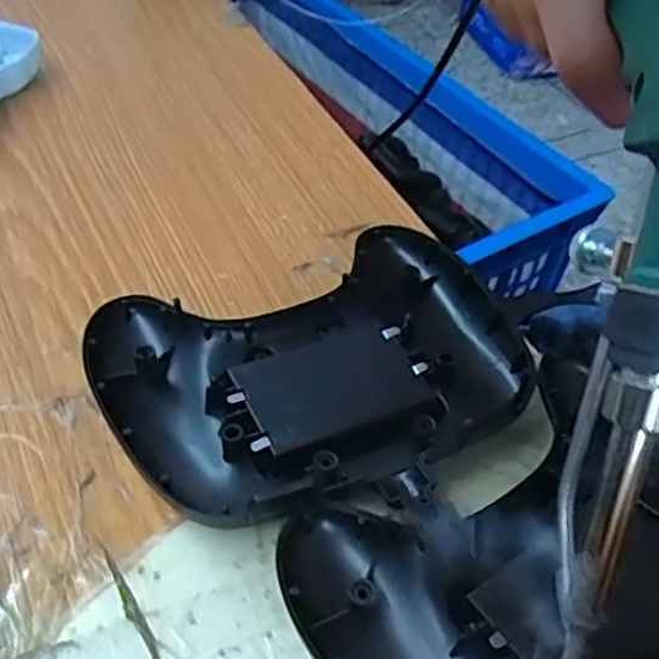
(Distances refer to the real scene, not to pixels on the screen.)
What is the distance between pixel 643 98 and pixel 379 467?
109mm

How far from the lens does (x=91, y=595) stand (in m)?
0.179

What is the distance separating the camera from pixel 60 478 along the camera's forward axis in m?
0.202

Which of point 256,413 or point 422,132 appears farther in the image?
point 422,132

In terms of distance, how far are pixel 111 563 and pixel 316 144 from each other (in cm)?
20.6

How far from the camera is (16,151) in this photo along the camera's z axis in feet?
0.998

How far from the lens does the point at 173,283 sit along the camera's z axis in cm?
25.8

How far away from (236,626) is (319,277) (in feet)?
0.423

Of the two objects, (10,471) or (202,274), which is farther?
(202,274)

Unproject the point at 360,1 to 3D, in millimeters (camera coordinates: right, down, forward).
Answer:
(89, -950, 2229)

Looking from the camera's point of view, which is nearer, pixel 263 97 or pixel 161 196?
pixel 161 196

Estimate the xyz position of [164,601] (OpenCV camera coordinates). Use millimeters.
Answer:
(-41, 67, 179)

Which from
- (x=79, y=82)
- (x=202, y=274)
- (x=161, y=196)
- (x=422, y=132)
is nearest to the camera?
(x=202, y=274)

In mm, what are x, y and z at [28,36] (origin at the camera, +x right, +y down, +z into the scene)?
(-136, -131, 339)

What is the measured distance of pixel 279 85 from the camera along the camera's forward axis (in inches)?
14.04

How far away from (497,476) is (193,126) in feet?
0.680

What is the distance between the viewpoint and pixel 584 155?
1.778 m

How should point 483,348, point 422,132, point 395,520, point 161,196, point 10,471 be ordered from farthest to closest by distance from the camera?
point 422,132
point 161,196
point 483,348
point 10,471
point 395,520

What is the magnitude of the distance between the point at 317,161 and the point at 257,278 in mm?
79

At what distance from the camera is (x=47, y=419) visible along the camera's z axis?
8.48 inches

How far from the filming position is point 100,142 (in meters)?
0.315

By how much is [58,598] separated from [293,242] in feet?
0.496

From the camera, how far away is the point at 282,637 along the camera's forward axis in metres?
0.175
